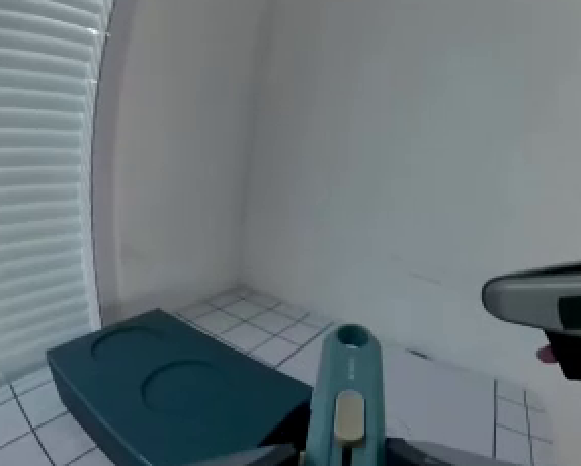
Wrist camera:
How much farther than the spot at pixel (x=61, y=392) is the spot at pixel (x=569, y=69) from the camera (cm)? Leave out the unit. 6.3
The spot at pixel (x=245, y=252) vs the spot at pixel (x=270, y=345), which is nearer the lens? spot at pixel (x=270, y=345)
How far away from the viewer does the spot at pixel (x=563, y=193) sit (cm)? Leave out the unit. 32.8
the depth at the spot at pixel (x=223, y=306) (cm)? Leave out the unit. 54.4
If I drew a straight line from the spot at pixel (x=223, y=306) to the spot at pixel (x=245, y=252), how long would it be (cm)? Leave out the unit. 13.4
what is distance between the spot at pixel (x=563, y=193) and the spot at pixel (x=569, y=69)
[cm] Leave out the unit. 17.9
